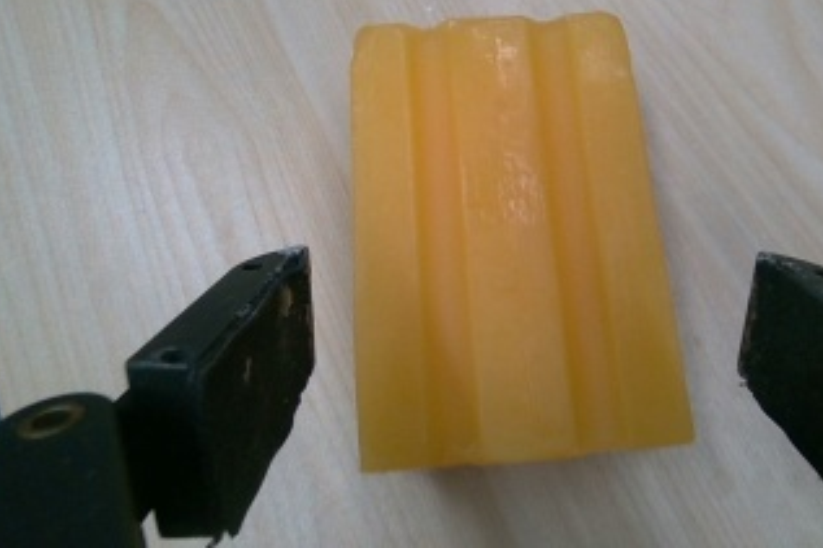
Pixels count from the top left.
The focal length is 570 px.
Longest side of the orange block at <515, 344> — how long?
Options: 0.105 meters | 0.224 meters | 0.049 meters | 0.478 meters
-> 0.105 meters
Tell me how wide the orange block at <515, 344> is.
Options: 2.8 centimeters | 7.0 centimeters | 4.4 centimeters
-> 7.0 centimeters
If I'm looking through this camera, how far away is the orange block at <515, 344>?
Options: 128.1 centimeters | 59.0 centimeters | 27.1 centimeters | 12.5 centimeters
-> 12.5 centimeters
